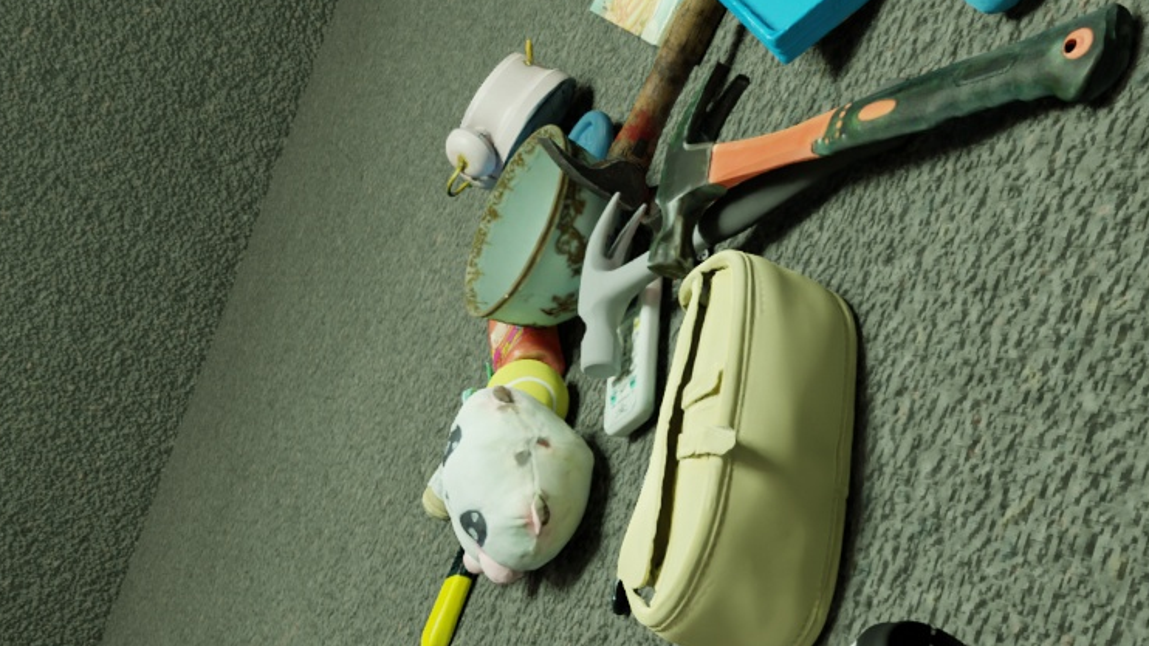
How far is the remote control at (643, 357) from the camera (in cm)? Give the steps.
Edges: (641, 292), (629, 435)
Real size across the line of sight ≈ 10.2 cm
Apparent size = √((641 - 629)² + (435 - 292)²) = 144 px
Focal length ≈ 1420 px
Distance from the camera = focal length · real size / apparent size = 1420 · 10.2 / 144 = 100.6 cm
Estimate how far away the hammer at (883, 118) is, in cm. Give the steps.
Edges: (654, 215), (1128, 10)
Real size across the line of sight ≈ 28.6 cm
Apparent size = √((1128 - 654)² + (215 - 10)²) = 516 px
Distance from the camera = focal length · real size / apparent size = 1420 · 28.6 / 516 = 78.7 cm
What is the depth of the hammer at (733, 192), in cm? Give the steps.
Edges: (581, 371), (922, 77)
Real size across the line of sight ≈ 28.9 cm
Apparent size = √((922 - 581)² + (371 - 77)²) = 450 px
Distance from the camera = focal length · real size / apparent size = 1420 · 28.9 / 450 = 91.2 cm
